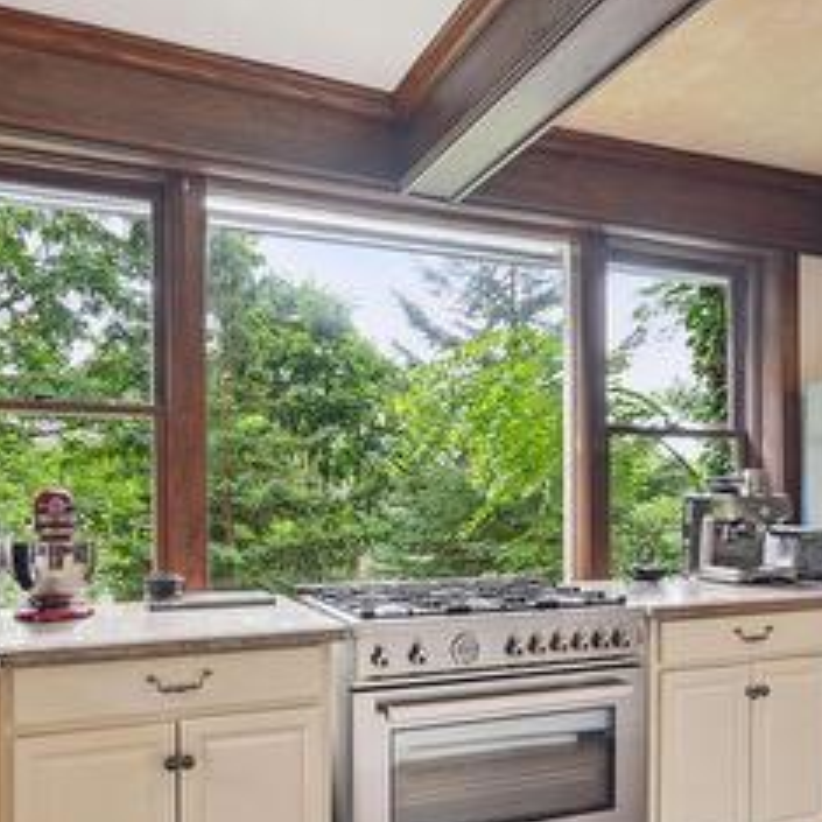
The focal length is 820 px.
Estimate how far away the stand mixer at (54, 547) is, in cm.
213.9
